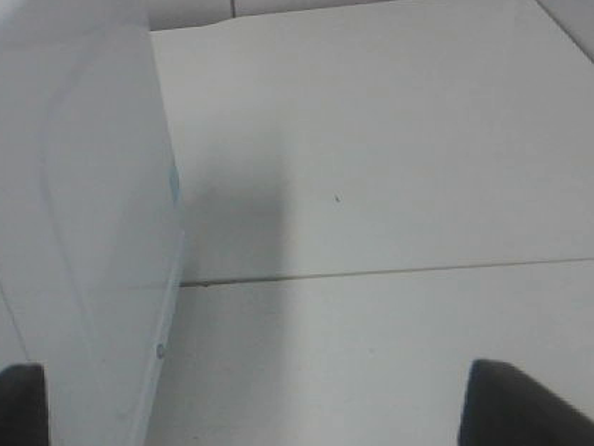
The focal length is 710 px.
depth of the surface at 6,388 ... 101 millimetres.
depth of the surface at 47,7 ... 271 millimetres.
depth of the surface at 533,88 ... 720 millimetres.
